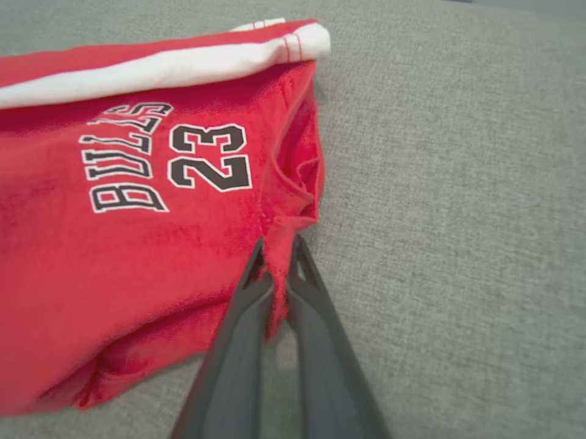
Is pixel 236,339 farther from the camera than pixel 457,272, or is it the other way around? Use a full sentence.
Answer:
In terms of distance to the camera, between pixel 236,339 and pixel 457,272 the larger belongs to pixel 457,272.
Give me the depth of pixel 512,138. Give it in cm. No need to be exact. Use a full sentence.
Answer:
The distance from the camera to pixel 512,138 is 13 cm.
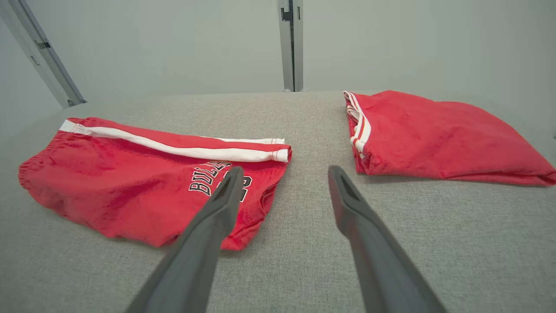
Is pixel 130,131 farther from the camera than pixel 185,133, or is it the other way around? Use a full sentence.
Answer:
In terms of distance to the camera, between pixel 130,131 and pixel 185,133 the larger belongs to pixel 185,133.
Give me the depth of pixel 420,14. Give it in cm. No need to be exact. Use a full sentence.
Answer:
The distance from the camera to pixel 420,14 is 63 cm.
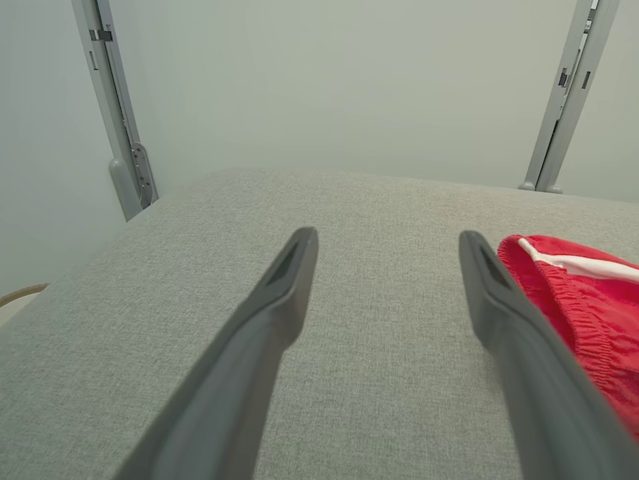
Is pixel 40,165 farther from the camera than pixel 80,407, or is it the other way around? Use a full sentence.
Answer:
In terms of distance to the camera, between pixel 40,165 and pixel 80,407 the larger belongs to pixel 40,165.
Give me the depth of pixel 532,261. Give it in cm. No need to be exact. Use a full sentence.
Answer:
The distance from the camera to pixel 532,261 is 25 cm.
